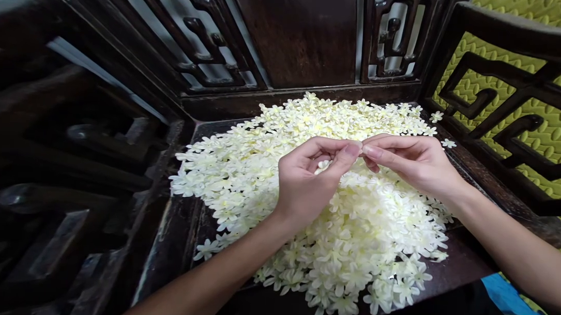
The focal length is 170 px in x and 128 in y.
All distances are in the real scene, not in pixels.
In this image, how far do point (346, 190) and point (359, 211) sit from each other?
0.045 metres

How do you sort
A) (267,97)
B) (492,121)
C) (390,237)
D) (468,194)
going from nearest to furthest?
(468,194)
(390,237)
(492,121)
(267,97)

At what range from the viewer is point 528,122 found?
12.8 centimetres

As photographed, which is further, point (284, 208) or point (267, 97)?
point (267, 97)

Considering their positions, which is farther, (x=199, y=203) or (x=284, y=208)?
(x=199, y=203)

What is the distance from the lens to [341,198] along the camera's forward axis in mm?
204

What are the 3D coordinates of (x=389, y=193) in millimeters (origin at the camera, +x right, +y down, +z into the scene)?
(131, 61, 181)

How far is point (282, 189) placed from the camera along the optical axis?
0.172 m

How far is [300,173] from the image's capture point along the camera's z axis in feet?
0.546

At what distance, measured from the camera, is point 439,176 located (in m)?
0.115

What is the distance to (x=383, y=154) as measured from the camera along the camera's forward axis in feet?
0.471

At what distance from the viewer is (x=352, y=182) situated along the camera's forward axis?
19.7 cm

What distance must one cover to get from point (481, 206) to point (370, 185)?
0.127 metres

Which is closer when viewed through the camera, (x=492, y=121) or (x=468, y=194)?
(x=468, y=194)

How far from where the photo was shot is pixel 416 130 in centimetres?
30.5

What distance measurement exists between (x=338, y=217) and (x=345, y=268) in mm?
68

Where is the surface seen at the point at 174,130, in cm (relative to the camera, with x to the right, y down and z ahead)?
(-18.3, -6.6, 44.4)

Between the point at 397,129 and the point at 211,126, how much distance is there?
41.6cm

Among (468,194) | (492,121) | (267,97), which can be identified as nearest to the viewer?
(468,194)

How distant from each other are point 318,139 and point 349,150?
1.38 inches

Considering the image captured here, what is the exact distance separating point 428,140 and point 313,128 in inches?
8.22

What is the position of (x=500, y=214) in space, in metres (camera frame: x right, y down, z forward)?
(0.226, 0.082, 0.099)

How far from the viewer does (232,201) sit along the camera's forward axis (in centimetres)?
29.6
